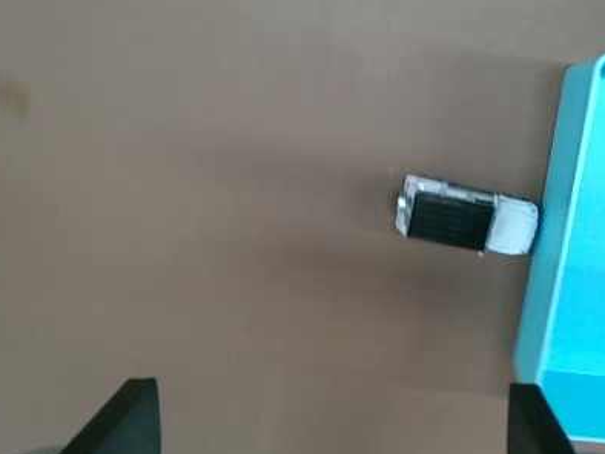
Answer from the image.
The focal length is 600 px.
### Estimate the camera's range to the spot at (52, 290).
Around 0.611 metres.

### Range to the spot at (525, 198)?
About 0.531 metres from the camera.

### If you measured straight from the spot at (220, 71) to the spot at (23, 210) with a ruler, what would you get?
Looks like 0.231 metres.

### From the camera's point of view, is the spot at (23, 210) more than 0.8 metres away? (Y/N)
N.

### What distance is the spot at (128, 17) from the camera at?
The camera is 0.531 metres from the spot at (128, 17).

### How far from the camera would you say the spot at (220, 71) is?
Around 0.534 metres.

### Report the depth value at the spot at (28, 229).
The camera is 0.596 metres from the spot at (28, 229).

